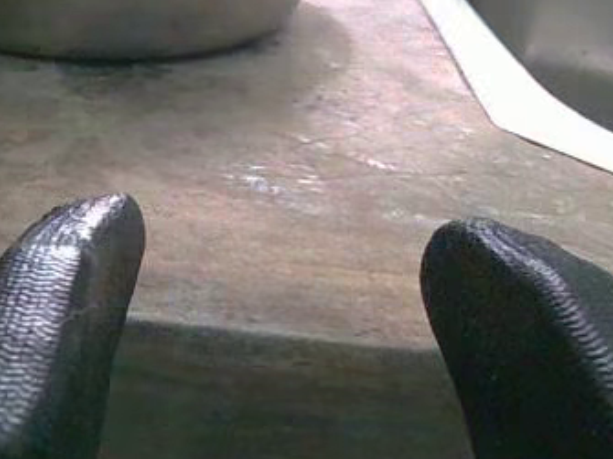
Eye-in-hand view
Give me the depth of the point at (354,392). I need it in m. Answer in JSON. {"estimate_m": 0.145}
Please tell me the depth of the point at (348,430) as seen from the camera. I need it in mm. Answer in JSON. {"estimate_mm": 151}
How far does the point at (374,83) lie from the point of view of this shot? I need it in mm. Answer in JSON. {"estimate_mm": 259}
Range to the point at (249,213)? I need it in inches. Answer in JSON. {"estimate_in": 6.9}
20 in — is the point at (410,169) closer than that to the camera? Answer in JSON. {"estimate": true}
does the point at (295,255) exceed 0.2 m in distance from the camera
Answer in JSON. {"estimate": false}
